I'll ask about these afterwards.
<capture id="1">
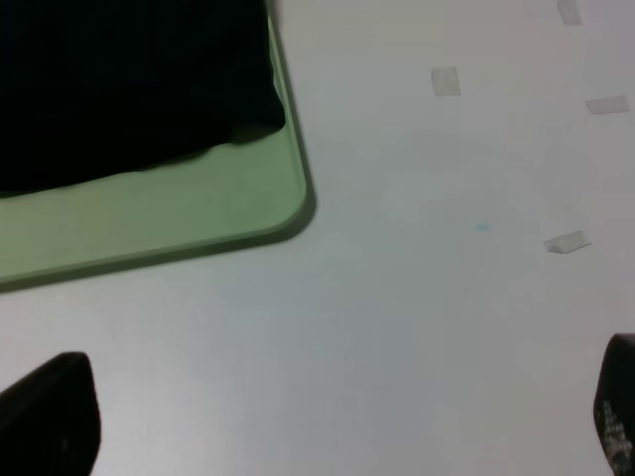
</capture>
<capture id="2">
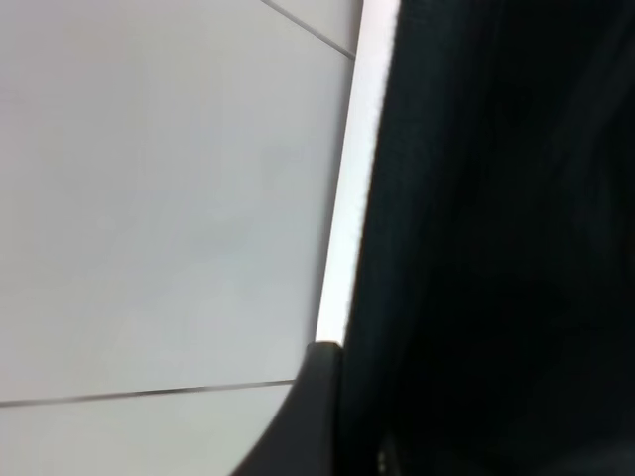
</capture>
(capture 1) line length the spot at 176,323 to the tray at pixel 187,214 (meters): 0.080
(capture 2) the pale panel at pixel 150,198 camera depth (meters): 0.535
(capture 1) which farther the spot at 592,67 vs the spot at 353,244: spot at 592,67
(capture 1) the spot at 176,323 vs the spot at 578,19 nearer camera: spot at 176,323
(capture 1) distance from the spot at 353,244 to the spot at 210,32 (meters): 0.201
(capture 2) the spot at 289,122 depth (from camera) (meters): 0.664
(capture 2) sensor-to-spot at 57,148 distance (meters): 0.474
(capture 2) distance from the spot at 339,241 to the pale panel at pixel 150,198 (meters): 0.259
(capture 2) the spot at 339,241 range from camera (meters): 0.723
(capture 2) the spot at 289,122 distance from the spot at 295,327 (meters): 0.243
